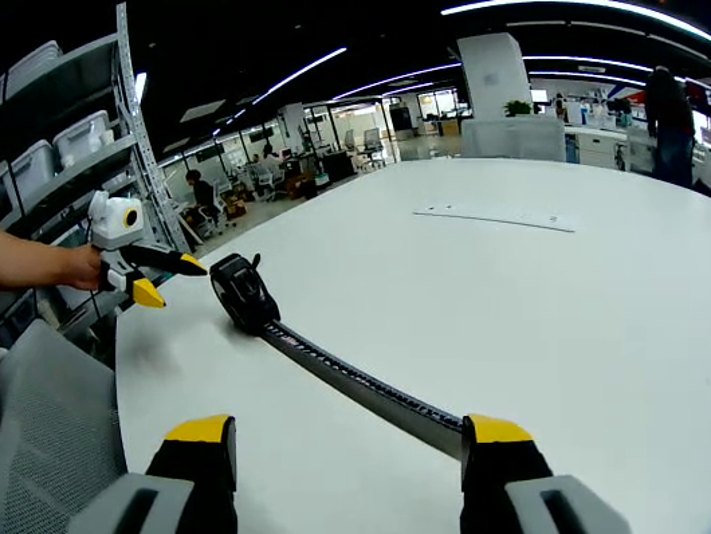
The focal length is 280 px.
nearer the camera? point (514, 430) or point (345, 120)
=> Point (514, 430)
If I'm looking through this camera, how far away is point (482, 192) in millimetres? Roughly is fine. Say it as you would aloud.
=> Five hundred forty-seven millimetres
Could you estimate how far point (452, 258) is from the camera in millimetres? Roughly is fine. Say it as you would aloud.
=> Three hundred forty-one millimetres
